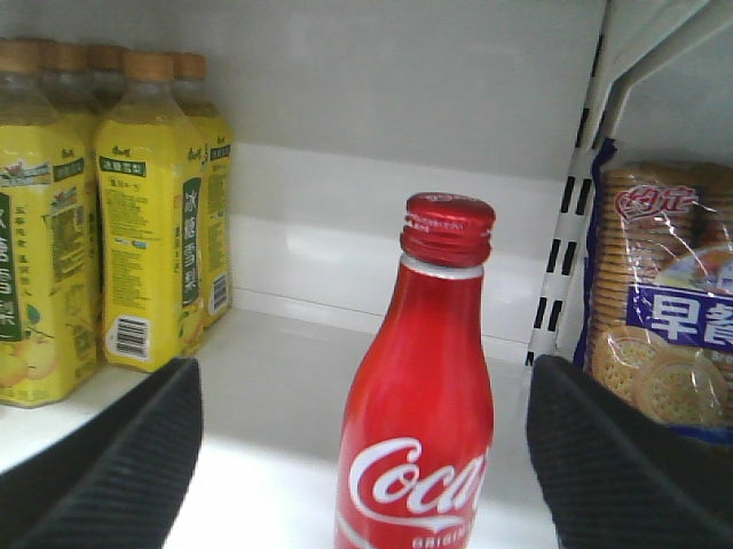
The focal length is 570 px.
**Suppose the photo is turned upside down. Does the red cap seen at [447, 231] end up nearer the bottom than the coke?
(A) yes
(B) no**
(A) yes

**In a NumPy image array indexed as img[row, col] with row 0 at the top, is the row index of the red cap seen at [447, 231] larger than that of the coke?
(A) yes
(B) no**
(B) no

